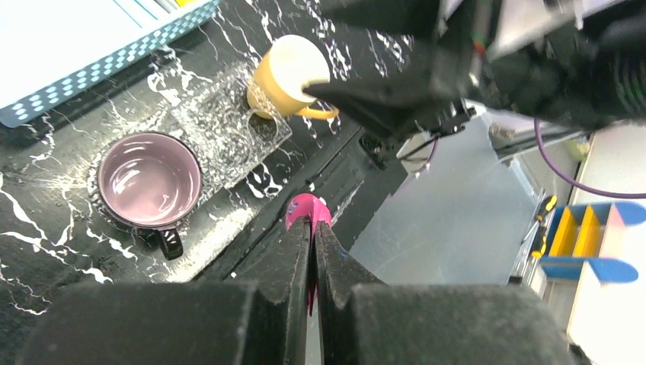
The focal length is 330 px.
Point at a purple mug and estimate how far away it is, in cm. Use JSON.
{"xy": [148, 167], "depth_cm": 37.5}
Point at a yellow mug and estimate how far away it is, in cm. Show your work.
Pixel: (292, 68)
Edge pixels: (292, 114), (293, 34)
Span in pixels = √((293 − 292)² + (114 − 34)²) = 80 px
Actual span ≈ 9.2 cm
Distance from the camera = focal length × actual span / span in pixels = 330 × 9.2 / 80 = 37.9 cm
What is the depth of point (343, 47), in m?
0.574
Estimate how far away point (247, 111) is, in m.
0.369
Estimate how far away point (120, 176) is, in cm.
35.9
